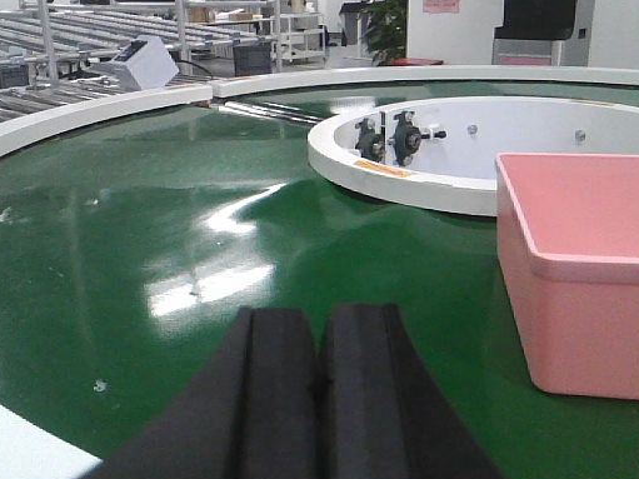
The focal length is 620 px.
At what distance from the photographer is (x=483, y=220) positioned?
0.668 meters

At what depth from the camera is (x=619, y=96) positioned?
1429 millimetres

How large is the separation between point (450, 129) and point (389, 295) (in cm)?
72.9

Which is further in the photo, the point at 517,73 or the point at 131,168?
the point at 517,73

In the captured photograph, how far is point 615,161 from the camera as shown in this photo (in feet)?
1.818

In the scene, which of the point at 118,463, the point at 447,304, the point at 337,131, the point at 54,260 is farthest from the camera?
the point at 337,131

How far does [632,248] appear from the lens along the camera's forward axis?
57.6cm

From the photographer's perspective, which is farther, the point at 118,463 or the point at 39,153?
the point at 39,153

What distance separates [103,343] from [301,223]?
274 millimetres

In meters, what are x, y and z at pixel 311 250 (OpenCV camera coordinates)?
(-0.007, 0.011, 0.612)

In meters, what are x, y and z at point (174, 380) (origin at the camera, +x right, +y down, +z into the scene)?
(-0.095, 0.093, 0.418)

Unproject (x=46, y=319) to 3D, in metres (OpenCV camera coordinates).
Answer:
(-0.213, 0.062, 0.494)

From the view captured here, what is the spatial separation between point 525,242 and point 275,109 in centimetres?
94.2

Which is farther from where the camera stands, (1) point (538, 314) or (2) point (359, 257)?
(2) point (359, 257)

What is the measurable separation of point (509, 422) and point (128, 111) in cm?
105.1

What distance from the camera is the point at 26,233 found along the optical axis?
657 millimetres

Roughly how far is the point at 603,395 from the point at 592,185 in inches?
9.25

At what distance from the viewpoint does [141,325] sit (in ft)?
1.588

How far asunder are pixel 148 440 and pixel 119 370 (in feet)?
1.212

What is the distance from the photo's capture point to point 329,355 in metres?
0.104

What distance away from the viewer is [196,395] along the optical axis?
94mm

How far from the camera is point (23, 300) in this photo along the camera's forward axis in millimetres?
523

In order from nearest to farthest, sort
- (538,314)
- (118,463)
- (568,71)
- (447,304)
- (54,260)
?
1. (118,463)
2. (538,314)
3. (447,304)
4. (54,260)
5. (568,71)
